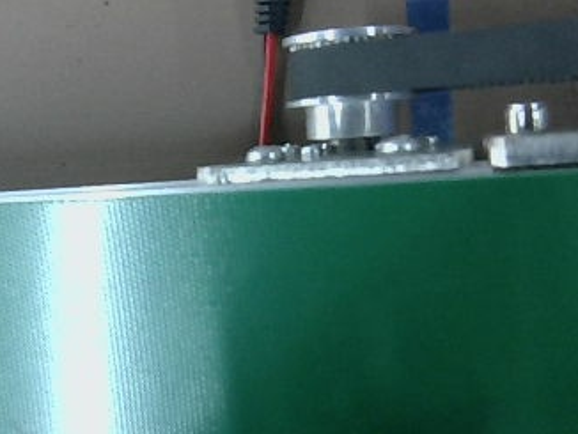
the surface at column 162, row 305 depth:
16 cm.
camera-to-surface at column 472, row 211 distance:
15 cm.
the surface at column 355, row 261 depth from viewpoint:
15 cm.
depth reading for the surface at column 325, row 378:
15 cm.
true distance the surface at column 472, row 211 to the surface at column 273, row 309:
4 cm.
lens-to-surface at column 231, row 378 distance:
16 cm.
